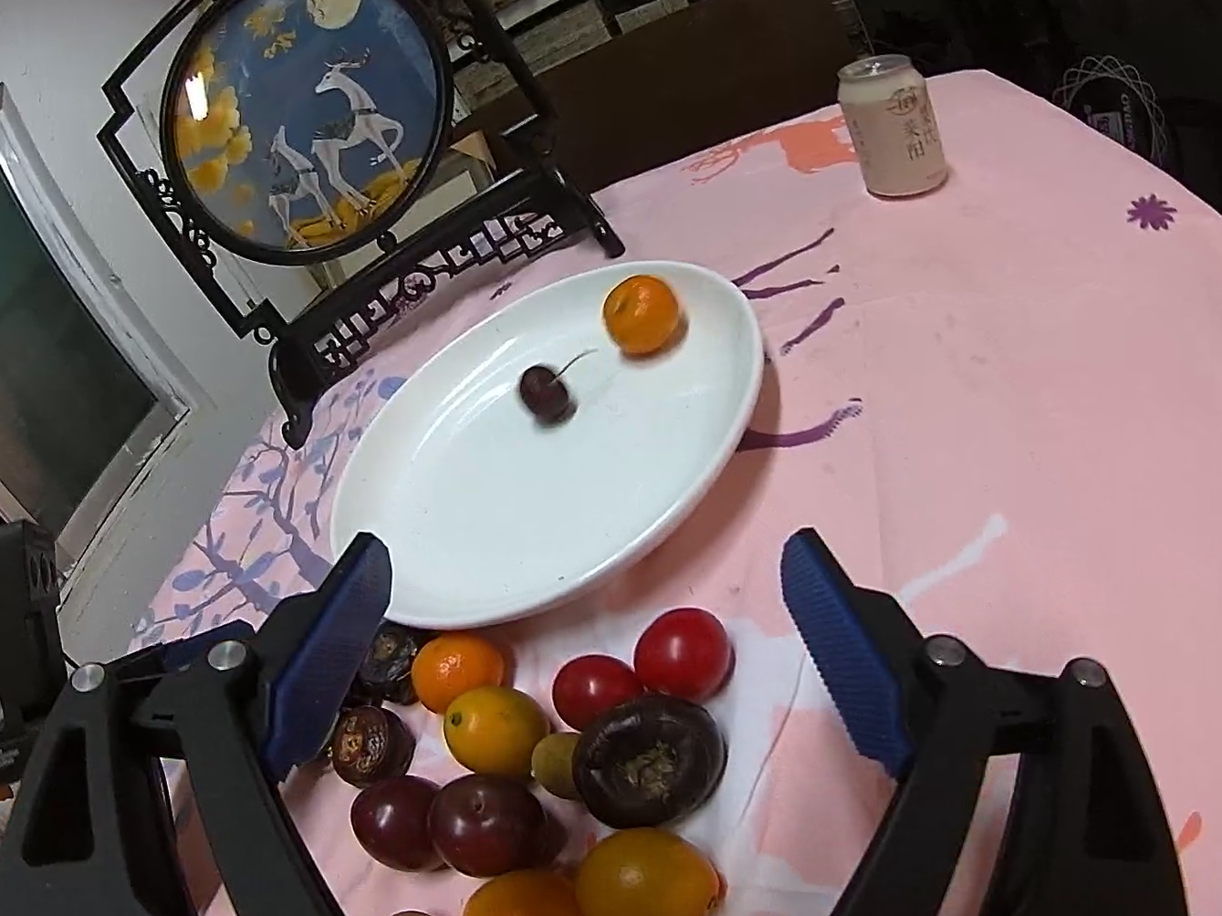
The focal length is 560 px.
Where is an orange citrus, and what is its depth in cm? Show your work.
Location: (641, 308)
Edges: (612, 339), (672, 289)
Apparent span = √((672 - 612)² + (339 - 289)²) = 78 px
Actual span ≈ 4.3 cm
Distance = focal length × actual span / apparent span = 560 × 4.3 / 78 = 30.9 cm
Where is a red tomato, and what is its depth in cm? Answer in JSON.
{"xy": [686, 654], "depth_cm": 15.7}
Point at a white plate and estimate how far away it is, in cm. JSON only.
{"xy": [498, 515], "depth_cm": 27.9}
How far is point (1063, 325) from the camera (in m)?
0.181
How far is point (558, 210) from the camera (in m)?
0.530
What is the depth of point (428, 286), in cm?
54.9
